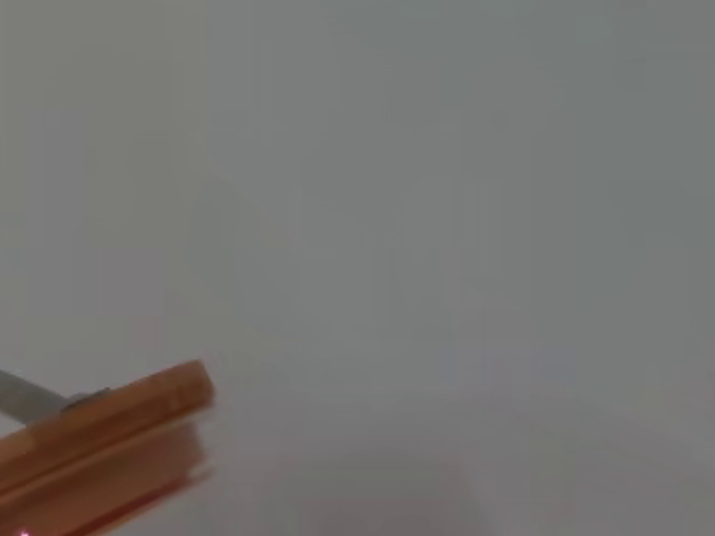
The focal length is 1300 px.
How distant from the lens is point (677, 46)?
0.424 metres

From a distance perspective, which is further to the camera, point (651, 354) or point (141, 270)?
point (141, 270)

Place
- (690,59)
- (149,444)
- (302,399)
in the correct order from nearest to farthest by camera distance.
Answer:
1. (149,444)
2. (690,59)
3. (302,399)

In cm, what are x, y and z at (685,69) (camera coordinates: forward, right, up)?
(42.4, 10.9, 6.6)

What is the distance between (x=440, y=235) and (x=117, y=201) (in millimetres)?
141

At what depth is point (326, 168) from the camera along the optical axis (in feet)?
1.593

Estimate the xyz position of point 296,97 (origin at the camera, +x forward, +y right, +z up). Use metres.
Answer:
(0.489, -0.023, 0.064)

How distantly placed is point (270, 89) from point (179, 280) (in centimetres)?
8.5

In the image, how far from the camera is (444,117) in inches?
18.21

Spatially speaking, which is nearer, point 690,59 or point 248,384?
point 690,59

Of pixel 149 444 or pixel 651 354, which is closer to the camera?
pixel 149 444

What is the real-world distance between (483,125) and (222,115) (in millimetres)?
107

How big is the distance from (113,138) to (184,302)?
7.2 centimetres

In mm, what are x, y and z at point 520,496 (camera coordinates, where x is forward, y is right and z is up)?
(463, 58, -81)

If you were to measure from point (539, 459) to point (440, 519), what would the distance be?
0.150 ft

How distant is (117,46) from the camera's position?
0.523 meters

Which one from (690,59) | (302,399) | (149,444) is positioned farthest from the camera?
(302,399)

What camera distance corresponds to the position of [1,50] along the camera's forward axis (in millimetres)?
549

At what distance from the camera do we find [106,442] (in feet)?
1.132

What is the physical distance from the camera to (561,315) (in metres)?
0.449

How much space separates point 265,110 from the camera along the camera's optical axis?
495 mm

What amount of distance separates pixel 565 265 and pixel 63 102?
0.221 m

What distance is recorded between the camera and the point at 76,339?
54.4cm
